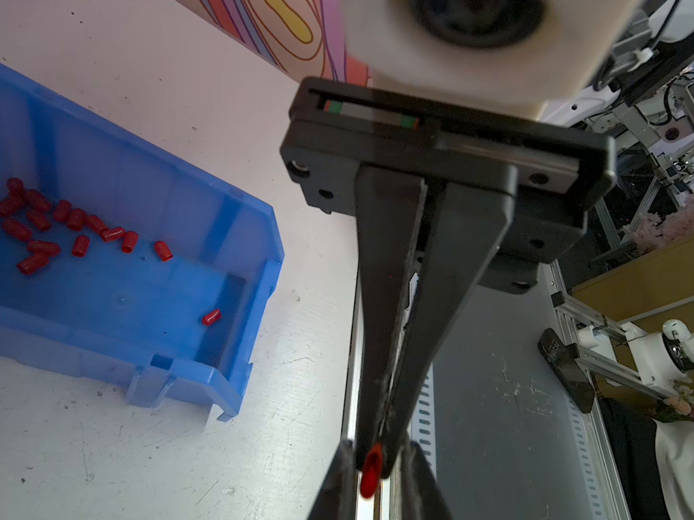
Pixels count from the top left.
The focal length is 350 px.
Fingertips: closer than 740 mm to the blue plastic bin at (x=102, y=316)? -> yes
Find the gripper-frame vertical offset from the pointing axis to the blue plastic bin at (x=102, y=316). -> down: 84 mm
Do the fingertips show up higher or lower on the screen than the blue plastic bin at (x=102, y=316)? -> lower
